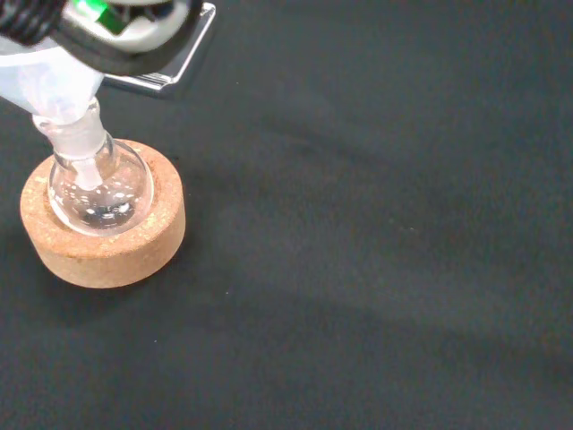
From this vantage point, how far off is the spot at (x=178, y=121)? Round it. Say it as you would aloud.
thirty-six centimetres
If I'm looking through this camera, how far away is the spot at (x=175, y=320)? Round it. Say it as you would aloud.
twenty-eight centimetres
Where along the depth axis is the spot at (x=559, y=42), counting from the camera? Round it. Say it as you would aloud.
forty-five centimetres
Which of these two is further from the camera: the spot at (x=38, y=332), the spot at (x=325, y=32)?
the spot at (x=325, y=32)
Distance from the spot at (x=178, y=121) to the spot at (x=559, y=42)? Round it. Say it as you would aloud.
thirty-two centimetres
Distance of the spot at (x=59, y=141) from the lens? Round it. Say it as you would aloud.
twenty-three centimetres
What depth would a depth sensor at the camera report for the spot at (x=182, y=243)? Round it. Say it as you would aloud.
thirty centimetres
